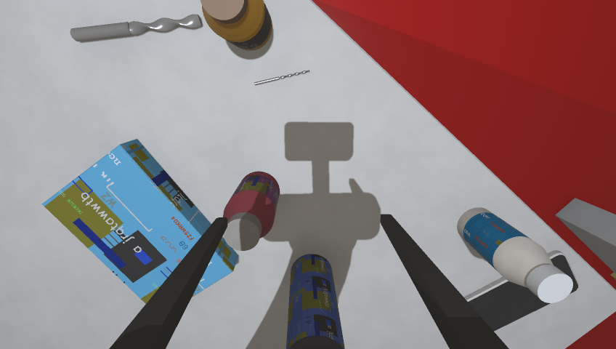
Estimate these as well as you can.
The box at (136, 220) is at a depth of 31.7 cm.
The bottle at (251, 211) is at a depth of 25.5 cm.
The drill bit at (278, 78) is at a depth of 30.6 cm.
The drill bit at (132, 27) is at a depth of 28.4 cm.
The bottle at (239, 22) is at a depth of 21.4 cm.
